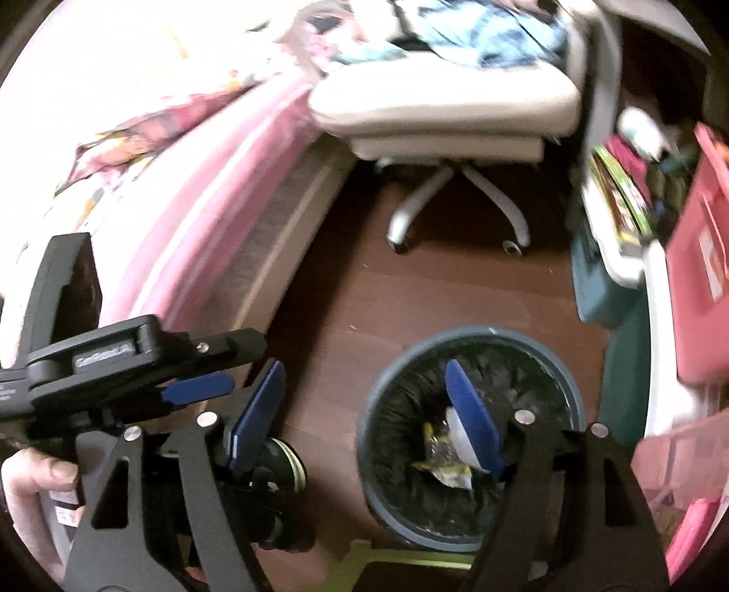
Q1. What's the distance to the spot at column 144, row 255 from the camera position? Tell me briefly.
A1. 34.9 centimetres, roughly.

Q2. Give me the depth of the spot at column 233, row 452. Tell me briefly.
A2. Around 6.2 centimetres.

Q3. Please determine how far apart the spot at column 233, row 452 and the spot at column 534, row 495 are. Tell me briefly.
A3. About 7.7 centimetres apart.

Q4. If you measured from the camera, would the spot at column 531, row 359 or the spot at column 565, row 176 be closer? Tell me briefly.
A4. The spot at column 531, row 359.

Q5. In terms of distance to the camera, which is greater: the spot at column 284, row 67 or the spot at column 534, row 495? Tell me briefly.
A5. The spot at column 284, row 67.

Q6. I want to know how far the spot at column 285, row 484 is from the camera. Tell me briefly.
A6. Depth: 49.7 centimetres.

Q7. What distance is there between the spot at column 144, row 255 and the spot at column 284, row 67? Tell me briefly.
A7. Best guess: 80.2 centimetres.

